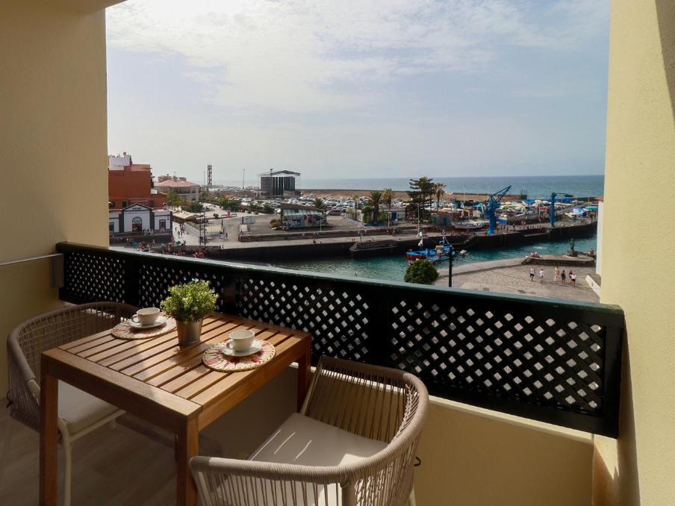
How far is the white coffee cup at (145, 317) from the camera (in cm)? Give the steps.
Endpoints: (132, 317), (159, 315)
Real size ≈ 12.5 cm
Size in the image = sqrt((159 - 132)^2 + (317 - 315)^2) = 27 px
Focal length ≈ 400 px
Distance from the camera = focal length * real size / size in the image = 400 * 12.5 / 27 = 185.2 cm
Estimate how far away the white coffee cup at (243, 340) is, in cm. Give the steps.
Endpoints: (229, 338), (254, 338)
Real size ≈ 9.8 cm
Size in the image = 254 - 229 = 25 px
Distance from the camera = focal length * real size / size in the image = 400 * 9.8 / 25 = 156.8 cm
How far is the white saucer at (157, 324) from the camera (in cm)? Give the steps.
Endpoints: (127, 322), (167, 322)
Real size ≈ 18.7 cm
Size in the image = 167 - 127 = 40 px
Distance from the camera = focal length * real size / size in the image = 400 * 18.7 / 40 = 187.0 cm
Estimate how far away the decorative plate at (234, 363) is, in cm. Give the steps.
Endpoints: (201, 357), (275, 354)
Real size ≈ 27.5 cm
Size in the image = sqrt((275 - 201)^2 + (357 - 354)^2) = 74 px
Distance from the camera = focal length * real size / size in the image = 400 * 27.5 / 74 = 148.6 cm
